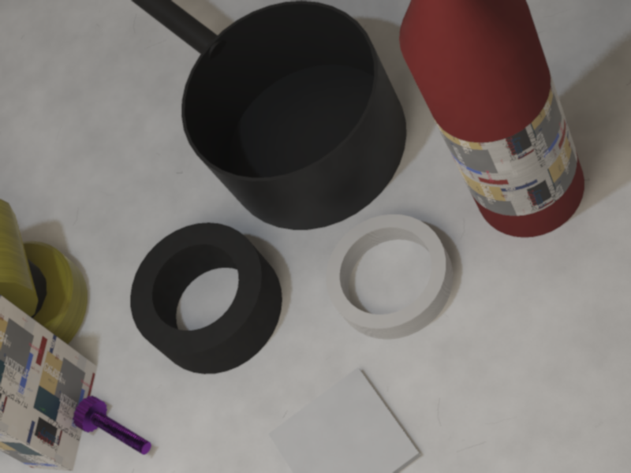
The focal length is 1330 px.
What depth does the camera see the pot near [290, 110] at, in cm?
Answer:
117.6
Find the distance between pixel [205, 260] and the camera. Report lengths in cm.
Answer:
111.9
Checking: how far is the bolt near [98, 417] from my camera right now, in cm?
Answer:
108.7
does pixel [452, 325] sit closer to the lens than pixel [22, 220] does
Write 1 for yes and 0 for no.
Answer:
1
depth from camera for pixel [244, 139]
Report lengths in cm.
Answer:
117.8
